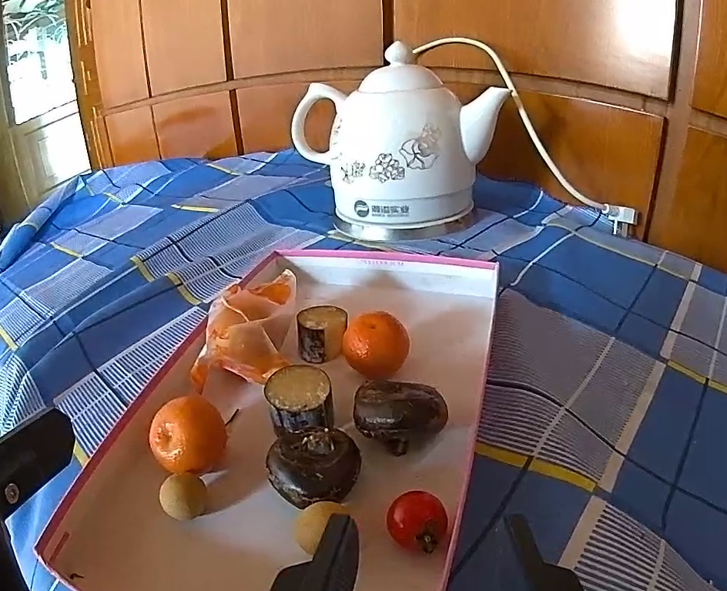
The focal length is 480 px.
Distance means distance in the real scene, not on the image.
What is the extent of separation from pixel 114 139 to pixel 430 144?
4.181 feet

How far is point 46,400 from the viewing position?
0.985ft

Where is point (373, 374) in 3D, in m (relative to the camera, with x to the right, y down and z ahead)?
(0.006, 0.046, 0.274)

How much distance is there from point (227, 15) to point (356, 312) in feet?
2.462

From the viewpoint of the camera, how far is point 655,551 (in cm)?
15.3

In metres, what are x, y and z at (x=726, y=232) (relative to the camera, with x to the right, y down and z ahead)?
(0.388, -0.094, 0.407)

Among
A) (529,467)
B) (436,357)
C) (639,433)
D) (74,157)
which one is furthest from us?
(74,157)

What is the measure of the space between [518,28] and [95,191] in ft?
2.554

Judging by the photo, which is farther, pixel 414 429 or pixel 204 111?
pixel 204 111

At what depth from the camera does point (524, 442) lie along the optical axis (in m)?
0.223

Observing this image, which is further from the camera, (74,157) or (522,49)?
(74,157)

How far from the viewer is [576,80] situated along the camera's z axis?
0.466 m

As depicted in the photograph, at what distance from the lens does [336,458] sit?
204 mm

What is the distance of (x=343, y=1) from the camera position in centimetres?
61.3

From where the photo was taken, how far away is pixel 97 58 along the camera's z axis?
1.181 metres

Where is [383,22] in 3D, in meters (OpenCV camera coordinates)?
(0.015, -0.391, 0.593)

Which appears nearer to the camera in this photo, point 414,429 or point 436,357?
point 414,429

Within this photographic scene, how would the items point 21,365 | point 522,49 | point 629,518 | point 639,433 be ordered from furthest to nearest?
point 522,49
point 21,365
point 639,433
point 629,518

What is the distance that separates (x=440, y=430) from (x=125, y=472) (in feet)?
0.572

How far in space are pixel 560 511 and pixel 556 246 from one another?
0.299 metres

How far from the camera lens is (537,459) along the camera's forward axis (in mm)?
211

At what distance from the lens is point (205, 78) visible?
35.16 inches

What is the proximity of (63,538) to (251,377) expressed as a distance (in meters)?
0.142
